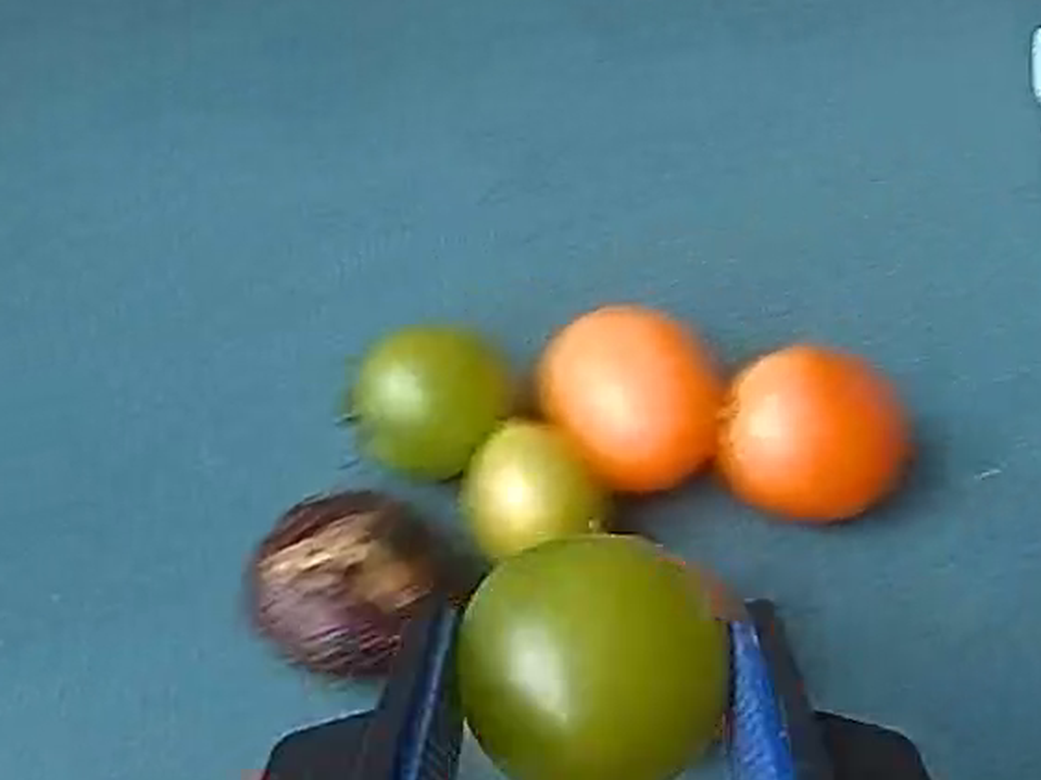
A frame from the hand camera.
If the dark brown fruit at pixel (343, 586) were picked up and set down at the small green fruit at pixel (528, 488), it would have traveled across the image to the right.
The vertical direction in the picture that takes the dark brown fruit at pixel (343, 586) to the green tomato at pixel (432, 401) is up.
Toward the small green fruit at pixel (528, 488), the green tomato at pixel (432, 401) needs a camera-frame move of 20 mm right, 17 mm down and 8 mm back.
